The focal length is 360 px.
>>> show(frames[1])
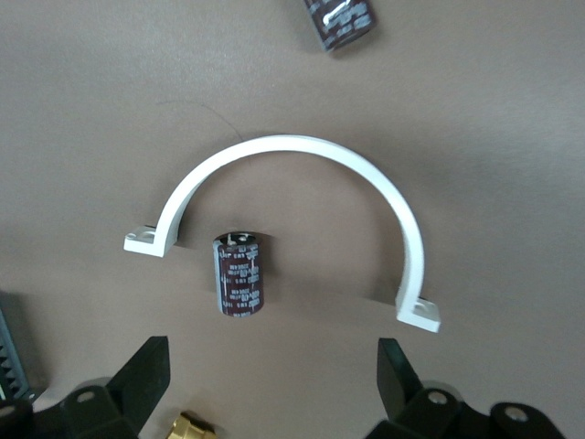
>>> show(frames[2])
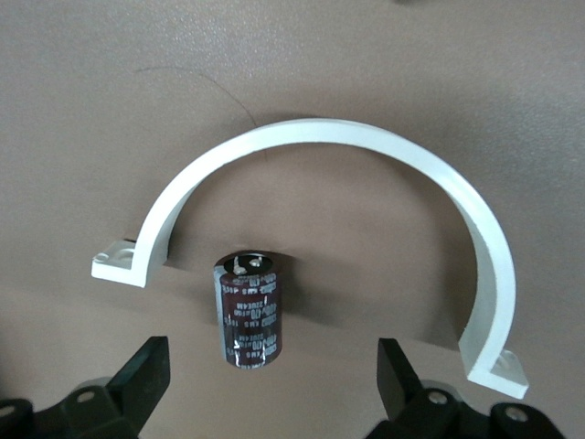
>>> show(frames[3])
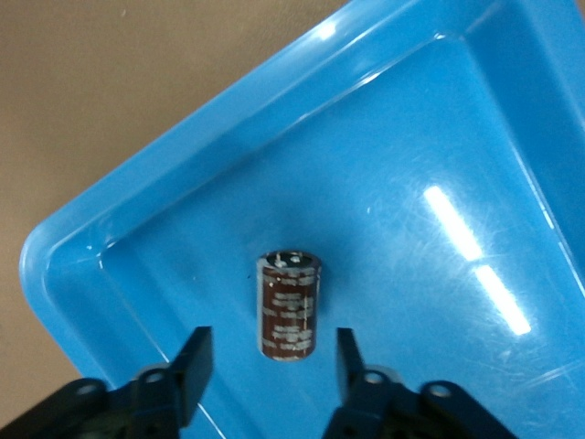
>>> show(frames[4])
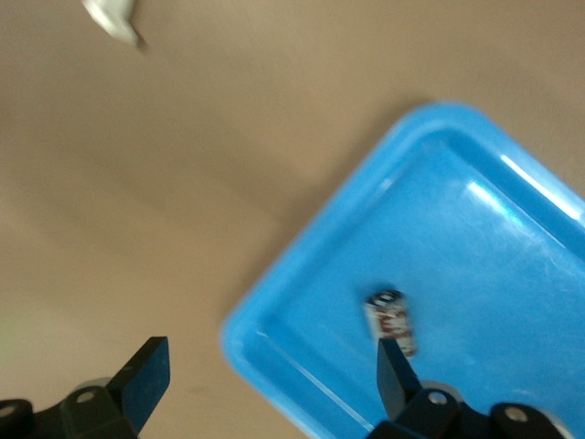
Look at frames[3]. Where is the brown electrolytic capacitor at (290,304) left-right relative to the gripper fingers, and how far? right 0.8 cm
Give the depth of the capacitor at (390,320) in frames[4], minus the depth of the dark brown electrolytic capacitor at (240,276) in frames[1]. 4.2 cm
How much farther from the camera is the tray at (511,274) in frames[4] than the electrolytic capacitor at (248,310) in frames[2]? 10.4 cm
